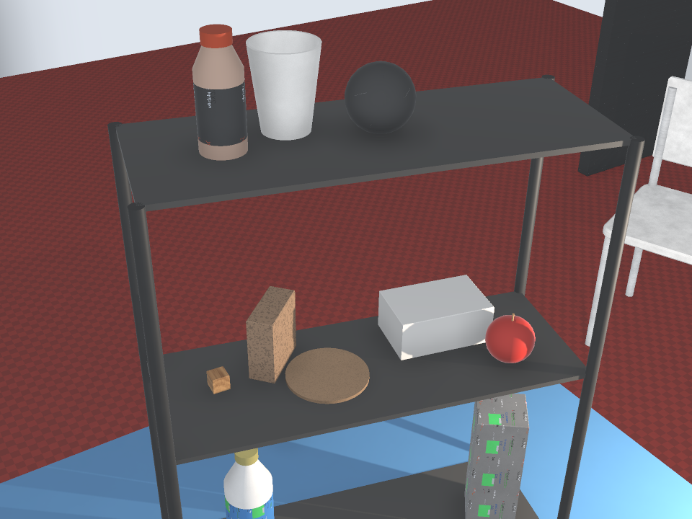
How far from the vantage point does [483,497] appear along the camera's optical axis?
1.238 metres

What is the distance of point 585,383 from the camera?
42.82 inches

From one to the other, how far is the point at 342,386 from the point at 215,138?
0.348 metres

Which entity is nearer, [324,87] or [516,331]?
[516,331]

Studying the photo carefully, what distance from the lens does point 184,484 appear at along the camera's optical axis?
134.6cm

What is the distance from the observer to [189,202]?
31.63 inches

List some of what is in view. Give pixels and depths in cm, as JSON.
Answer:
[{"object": "bottle", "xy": [220, 96], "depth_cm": 83.6}, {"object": "cup", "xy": [285, 81], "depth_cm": 87.1}]

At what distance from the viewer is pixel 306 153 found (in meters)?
0.886

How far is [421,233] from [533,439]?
2364 mm

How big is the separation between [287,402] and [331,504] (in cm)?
33.7

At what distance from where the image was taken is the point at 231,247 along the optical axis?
3651 mm

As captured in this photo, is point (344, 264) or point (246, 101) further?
point (246, 101)

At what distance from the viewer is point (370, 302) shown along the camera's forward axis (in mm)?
3328

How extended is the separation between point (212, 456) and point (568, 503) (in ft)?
1.653

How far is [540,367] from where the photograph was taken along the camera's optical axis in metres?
1.092

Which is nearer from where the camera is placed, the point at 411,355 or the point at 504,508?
the point at 411,355

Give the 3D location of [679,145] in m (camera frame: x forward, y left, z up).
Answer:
(3.030, -1.120, 0.381)

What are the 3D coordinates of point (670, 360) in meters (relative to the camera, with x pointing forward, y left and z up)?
(3.050, -1.096, -0.342)
